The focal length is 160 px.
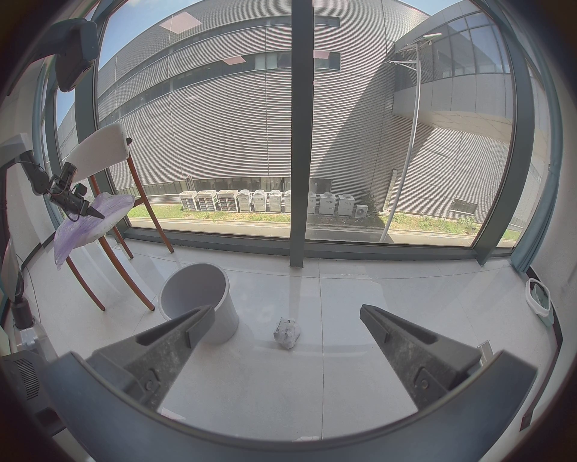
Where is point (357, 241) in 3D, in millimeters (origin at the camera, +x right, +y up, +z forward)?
(417, -62, 876)

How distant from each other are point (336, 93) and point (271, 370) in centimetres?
104.5

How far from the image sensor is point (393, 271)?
2.426ft

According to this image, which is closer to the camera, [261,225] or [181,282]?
[181,282]

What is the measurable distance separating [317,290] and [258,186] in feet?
1.859

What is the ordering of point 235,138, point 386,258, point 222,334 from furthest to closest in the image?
point 386,258 → point 235,138 → point 222,334

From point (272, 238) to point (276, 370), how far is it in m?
0.642

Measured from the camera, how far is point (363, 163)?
0.643m

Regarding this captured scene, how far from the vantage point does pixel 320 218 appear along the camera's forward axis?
0.824 meters

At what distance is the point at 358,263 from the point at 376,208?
31.3 centimetres

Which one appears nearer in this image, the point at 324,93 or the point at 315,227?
the point at 324,93

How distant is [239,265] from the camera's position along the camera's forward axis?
0.794 meters

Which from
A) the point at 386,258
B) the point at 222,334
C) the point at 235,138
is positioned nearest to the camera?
the point at 222,334

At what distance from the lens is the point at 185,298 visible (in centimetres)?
48.4

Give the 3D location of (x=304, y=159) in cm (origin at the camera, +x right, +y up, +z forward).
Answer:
(6.0, 24.0, 49.5)

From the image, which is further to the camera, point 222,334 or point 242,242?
point 242,242

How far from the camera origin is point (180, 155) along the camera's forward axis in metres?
0.679

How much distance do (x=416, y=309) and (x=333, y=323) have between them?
0.415 meters

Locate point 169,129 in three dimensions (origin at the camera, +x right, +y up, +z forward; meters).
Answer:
(-0.612, 0.527, 0.597)

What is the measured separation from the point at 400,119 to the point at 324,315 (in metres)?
0.911

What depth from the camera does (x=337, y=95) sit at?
49.0cm

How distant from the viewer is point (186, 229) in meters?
0.969

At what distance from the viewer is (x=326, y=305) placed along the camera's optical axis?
60.9 cm
